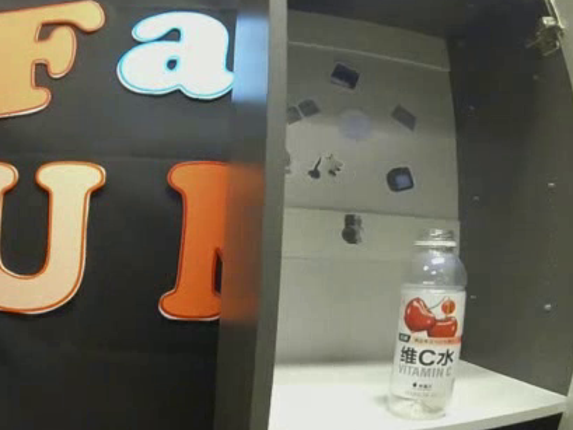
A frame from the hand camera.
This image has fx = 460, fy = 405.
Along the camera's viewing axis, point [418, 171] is 68.0 centimeters out.
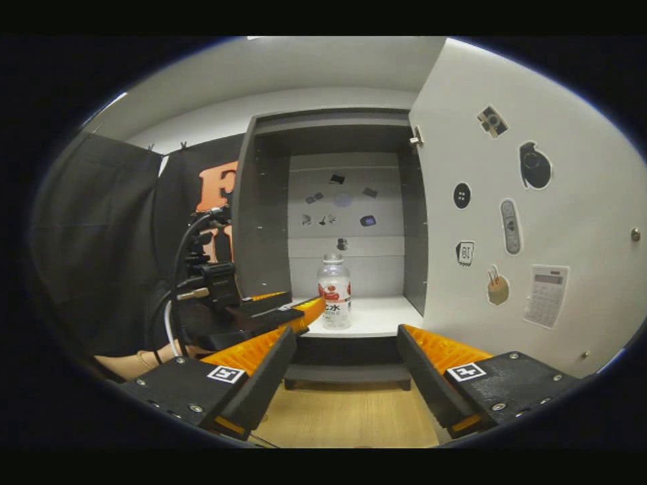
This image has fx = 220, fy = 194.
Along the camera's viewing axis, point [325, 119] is 50.2 centimeters out.
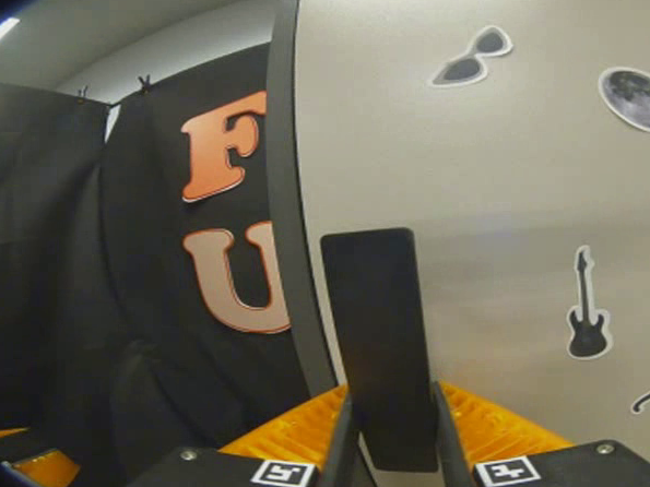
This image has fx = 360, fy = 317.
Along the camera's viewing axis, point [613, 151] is 11.0 centimeters out.
